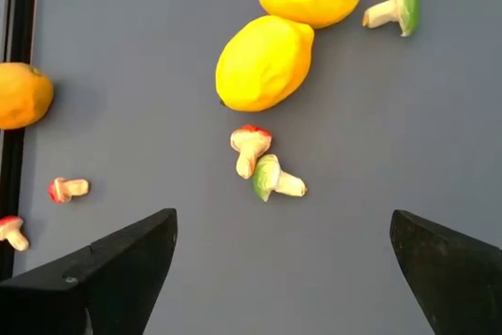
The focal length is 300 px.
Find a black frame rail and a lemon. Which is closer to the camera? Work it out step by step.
Black frame rail: at (6, 167), depth ≈ 32.4 cm
Lemon: at (263, 64), depth ≈ 17.9 cm
Depths: 17.9 < 32.4
Closer to the camera: lemon
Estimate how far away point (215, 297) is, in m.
0.229
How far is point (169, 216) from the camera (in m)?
0.097
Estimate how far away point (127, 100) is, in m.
0.280
